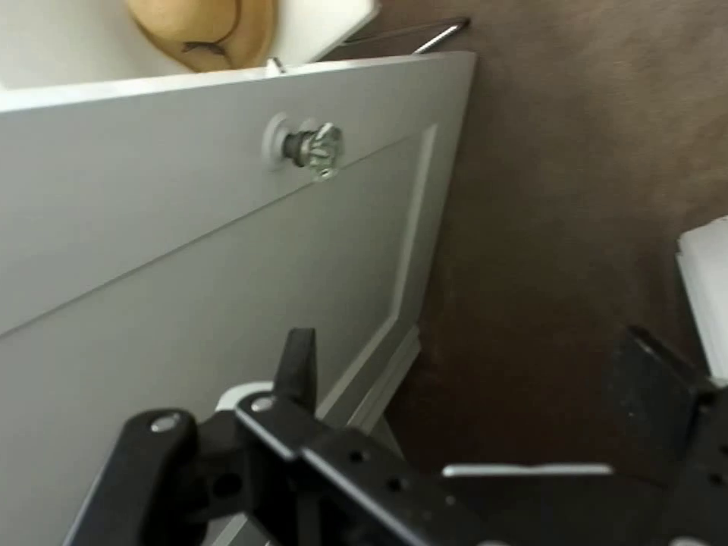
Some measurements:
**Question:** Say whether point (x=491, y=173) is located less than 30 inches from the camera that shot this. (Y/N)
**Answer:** N.

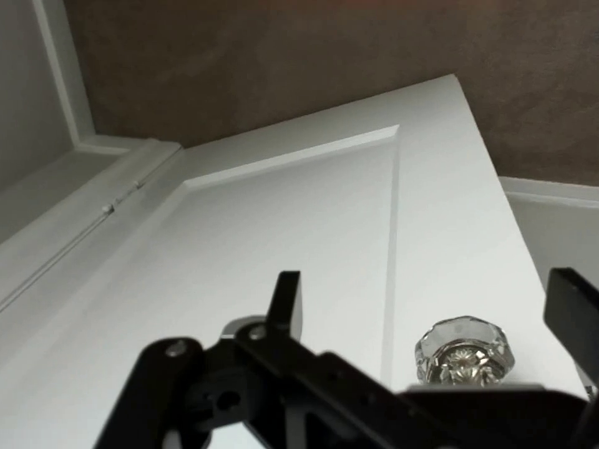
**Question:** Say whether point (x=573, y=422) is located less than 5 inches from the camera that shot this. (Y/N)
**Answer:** Y.

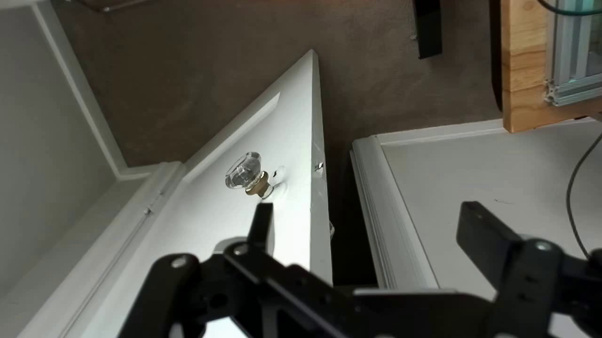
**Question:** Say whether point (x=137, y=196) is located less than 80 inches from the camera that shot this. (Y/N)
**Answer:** Y.

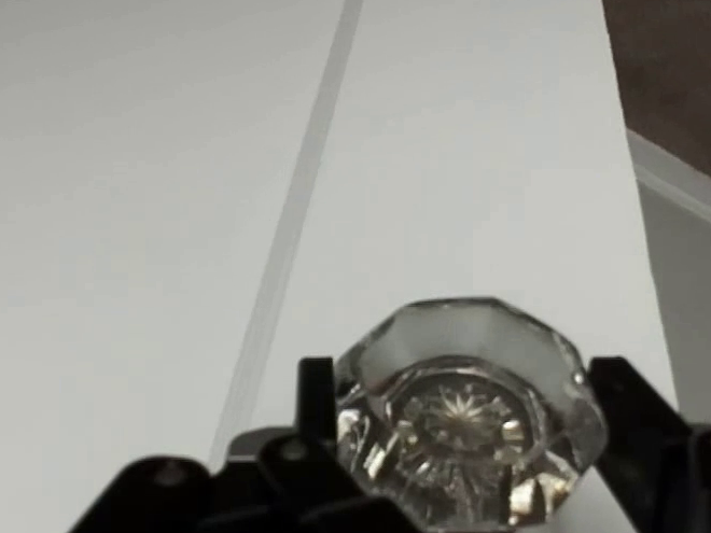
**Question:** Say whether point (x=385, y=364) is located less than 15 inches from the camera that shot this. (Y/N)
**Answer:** Y.

